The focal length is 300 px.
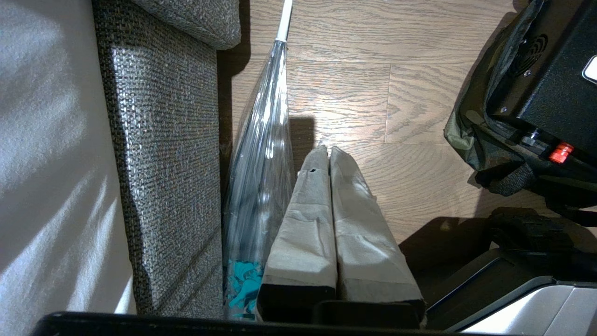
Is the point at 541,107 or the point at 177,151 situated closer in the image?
the point at 177,151

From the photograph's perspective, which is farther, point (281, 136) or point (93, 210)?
point (281, 136)

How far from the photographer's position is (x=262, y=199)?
48.8 cm

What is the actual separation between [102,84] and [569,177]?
1.853 ft

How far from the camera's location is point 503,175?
0.47 metres

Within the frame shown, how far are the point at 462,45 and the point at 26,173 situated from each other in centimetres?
57.4

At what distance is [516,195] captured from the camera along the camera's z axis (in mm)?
535

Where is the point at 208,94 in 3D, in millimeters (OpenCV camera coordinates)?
(-108, -96, 369)

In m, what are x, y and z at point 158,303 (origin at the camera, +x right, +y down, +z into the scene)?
(-0.120, 0.114, 0.262)

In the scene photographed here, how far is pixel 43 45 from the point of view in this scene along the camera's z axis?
0.15m

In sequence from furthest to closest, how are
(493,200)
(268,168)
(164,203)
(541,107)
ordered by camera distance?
(493,200) → (268,168) → (541,107) → (164,203)

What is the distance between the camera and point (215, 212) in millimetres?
414

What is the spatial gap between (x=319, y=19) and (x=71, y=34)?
0.41 m

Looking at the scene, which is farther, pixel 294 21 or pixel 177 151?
pixel 294 21

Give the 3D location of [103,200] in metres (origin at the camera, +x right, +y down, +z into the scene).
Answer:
(-0.125, 0.018, 0.195)

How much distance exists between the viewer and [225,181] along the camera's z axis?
53.2cm

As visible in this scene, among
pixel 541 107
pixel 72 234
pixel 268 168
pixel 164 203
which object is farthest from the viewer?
pixel 268 168

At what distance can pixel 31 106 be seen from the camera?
5.66 inches

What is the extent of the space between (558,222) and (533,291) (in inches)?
9.41

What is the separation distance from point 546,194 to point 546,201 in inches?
1.09

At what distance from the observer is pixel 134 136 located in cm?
22.7

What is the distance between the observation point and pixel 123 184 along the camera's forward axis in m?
0.23

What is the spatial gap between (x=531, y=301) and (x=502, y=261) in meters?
0.05
